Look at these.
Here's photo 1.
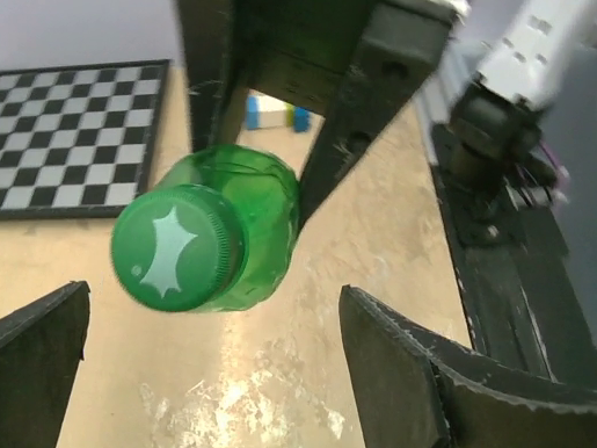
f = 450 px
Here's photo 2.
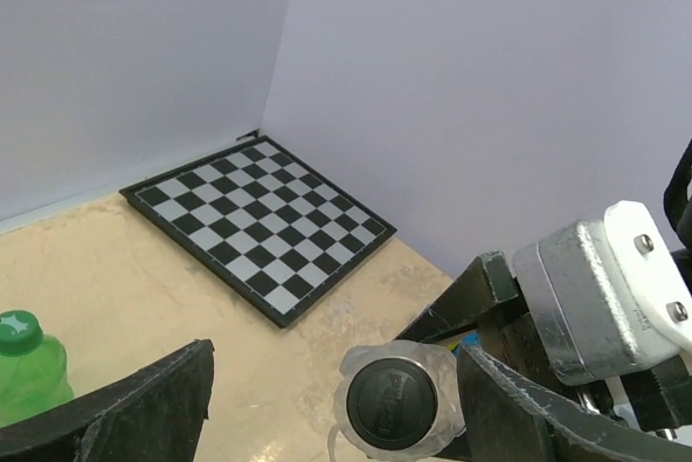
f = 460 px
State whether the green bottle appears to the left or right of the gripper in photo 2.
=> left
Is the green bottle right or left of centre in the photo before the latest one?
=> left
